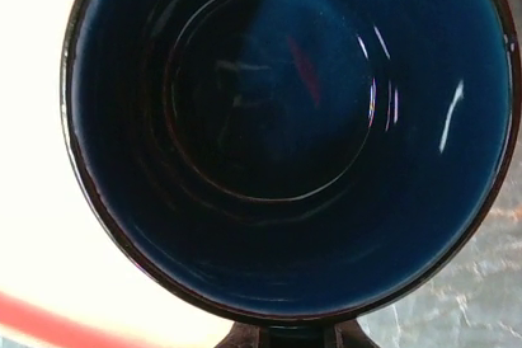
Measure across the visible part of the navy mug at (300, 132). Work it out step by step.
Physical size ≈ 8.7 cm
Edges: (66, 132), (516, 132)
Size in pixels = 516 - 66 = 450 px
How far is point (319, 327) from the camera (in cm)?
11.1
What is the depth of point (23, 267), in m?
0.19
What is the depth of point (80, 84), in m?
0.09
